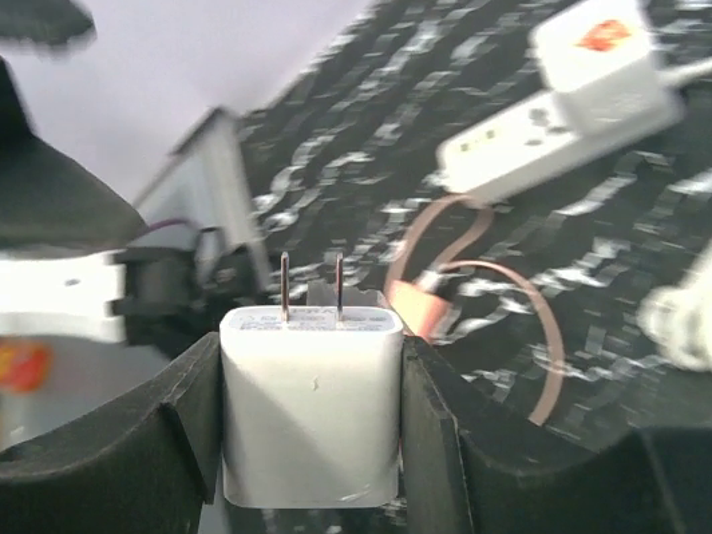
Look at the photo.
**The white plug seen at (311, 408) and the white power strip seen at (566, 113): which one is nearer to the camera? Answer in a sentence.**
That's the white plug.

**Estimate, in the real 3D scene, the distance from the white plug seen at (311, 408) to the white power strip seen at (566, 113). Tell me briefly.**
roughly 30.4 centimeters

**From the camera's viewpoint, is the point at (491, 378) closer in than the point at (556, 7)?**
yes

**Given the point at (673, 412) and the point at (134, 4), return the one closer to the camera. Answer in a sentence.**
Pretty sure it's the point at (673, 412).

**Range to the point at (423, 319)? Tell me briefly.**
43.2 centimeters, roughly.

